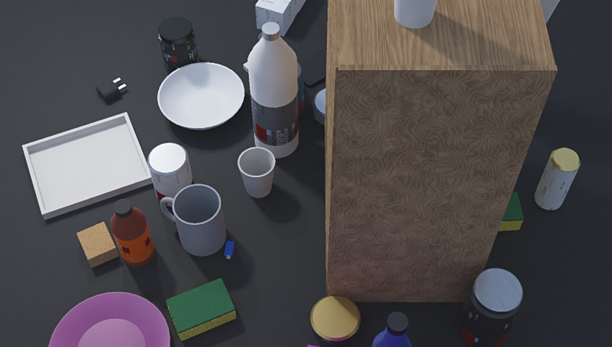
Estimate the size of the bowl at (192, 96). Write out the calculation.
Physical size ≈ 17.5 cm
Opposite edges: (158, 100), (244, 92)
Size in pixels = √((244 - 158)² + (100 - 92)²) = 86 px
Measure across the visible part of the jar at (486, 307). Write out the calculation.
Physical size ≈ 8.0 cm
Opposite edges: (465, 300), (515, 318)
Size in pixels = √((515 - 465)² + (318 - 300)²) = 53 px
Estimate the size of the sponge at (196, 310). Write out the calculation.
Physical size ≈ 10.1 cm
Opposite edges: (173, 320), (229, 297)
Size in pixels = √((229 - 173)² + (320 - 297)²) = 61 px
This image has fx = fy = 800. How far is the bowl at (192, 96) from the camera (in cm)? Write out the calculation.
Distance = focal length · physical size / size in pixels = 800 · 17.5 / 86 = 162.8 cm
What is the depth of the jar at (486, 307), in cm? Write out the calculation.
Distance = focal length · physical size / size in pixels = 800 · 8.0 / 53 = 120.8 cm
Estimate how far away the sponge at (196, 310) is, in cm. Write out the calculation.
Distance = focal length · physical size / size in pixels = 800 · 10.1 / 61 = 132.5 cm
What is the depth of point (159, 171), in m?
1.428
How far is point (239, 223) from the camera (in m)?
1.494
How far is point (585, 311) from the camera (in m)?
1.387
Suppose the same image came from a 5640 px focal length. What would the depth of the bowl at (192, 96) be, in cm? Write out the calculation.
Distance = focal length · physical size / size in pixels = 5640 · 17.5 / 86 = 1147.7 cm
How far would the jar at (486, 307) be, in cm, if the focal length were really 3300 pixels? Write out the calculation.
Distance = focal length · physical size / size in pixels = 3300 · 8.0 / 53 = 498.1 cm
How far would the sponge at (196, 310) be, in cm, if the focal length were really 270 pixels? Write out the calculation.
Distance = focal length · physical size / size in pixels = 270 · 10.1 / 61 = 44.7 cm
